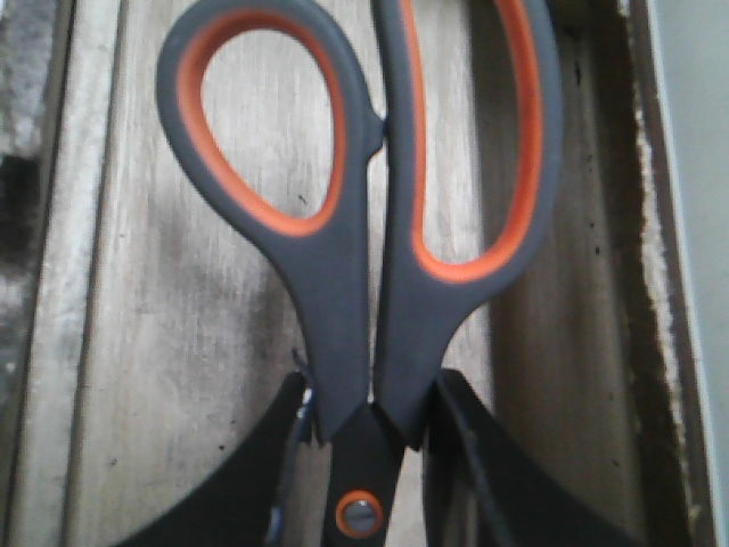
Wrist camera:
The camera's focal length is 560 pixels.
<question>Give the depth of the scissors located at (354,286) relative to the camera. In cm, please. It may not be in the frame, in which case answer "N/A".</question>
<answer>10</answer>
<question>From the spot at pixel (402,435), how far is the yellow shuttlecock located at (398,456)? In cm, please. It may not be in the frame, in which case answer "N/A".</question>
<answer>N/A</answer>
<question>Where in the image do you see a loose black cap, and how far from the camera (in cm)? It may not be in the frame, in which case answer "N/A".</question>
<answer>N/A</answer>
